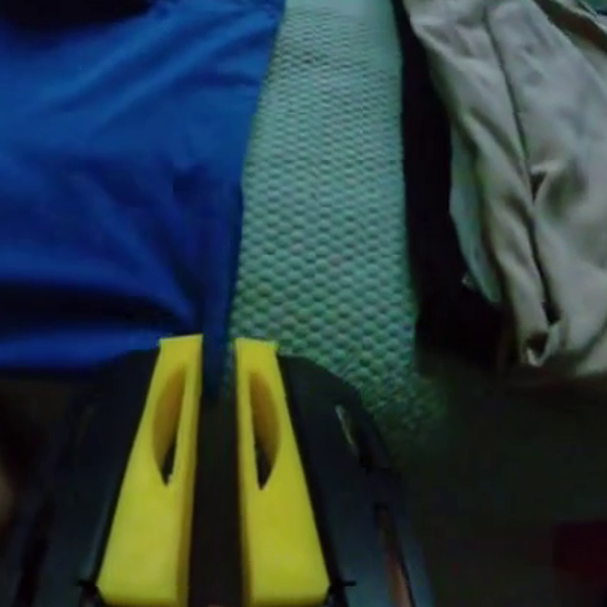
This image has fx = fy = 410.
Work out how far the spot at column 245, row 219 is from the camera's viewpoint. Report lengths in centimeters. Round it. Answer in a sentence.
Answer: In this image, the depth of the spot at column 245, row 219 is roughly 20 cm.
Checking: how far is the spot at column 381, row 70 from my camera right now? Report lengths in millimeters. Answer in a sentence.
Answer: The camera is separated from the spot at column 381, row 70 by 263 mm.
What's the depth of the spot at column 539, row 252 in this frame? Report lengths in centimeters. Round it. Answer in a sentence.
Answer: Relative to the camera, the spot at column 539, row 252 sits at a depth of 18 cm.
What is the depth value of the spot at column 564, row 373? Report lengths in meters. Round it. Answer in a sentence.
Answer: Seen from the camera, the spot at column 564, row 373 lies at a depth of 0.16 m.
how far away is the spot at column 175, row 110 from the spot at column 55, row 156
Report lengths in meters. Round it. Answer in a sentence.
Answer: Measured point to point, the spot at column 55, row 156 and the spot at column 175, row 110 are 0.07 m apart.
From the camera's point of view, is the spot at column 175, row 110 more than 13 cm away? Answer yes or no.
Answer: yes
